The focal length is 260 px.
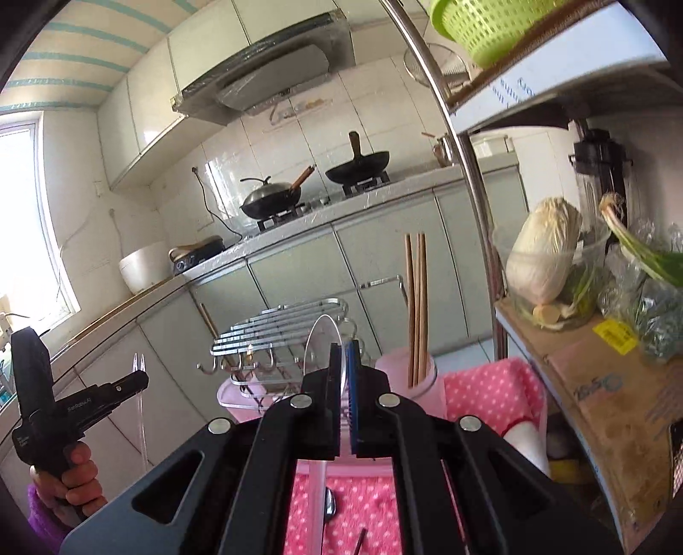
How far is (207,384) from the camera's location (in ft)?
3.495

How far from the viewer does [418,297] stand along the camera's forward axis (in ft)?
0.702

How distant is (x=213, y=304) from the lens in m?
1.153

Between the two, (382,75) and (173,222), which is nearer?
(382,75)

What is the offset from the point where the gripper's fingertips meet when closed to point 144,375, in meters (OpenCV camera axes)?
(-0.210, 0.063, 0.076)

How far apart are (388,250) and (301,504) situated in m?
0.857

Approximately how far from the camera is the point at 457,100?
0.319m

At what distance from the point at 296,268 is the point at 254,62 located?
3.283 ft

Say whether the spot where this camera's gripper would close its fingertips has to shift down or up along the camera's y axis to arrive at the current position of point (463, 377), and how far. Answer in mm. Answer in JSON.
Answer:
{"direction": "down", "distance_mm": 116}

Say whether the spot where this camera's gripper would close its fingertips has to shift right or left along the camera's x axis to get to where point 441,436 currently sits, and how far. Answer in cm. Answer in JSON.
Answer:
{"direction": "right", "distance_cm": 2.9}

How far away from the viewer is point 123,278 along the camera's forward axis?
117.6cm

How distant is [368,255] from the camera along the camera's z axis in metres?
0.988

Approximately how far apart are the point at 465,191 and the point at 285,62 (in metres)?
1.043

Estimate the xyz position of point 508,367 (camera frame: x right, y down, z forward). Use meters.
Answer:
(0.257, 0.133, 0.334)

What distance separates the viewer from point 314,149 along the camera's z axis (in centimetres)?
138.3

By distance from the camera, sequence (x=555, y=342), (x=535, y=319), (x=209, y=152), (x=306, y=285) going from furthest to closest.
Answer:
(x=209, y=152), (x=306, y=285), (x=535, y=319), (x=555, y=342)

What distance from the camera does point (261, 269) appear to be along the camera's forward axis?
1.057 m

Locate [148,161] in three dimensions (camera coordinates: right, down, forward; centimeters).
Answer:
(-123.0, -76.2, 119.9)

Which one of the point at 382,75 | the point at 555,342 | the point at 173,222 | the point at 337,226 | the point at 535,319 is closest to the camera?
the point at 555,342

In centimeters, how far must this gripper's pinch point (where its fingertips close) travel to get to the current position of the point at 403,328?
100.3

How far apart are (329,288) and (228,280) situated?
459mm

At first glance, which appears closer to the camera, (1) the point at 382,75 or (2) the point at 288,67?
(2) the point at 288,67

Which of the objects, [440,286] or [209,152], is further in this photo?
[209,152]

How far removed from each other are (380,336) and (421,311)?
36.46 inches

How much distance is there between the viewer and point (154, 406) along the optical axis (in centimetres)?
72.9

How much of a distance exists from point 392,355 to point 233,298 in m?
1.030

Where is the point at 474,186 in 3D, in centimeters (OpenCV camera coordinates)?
(25.0, -18.0, 43.3)
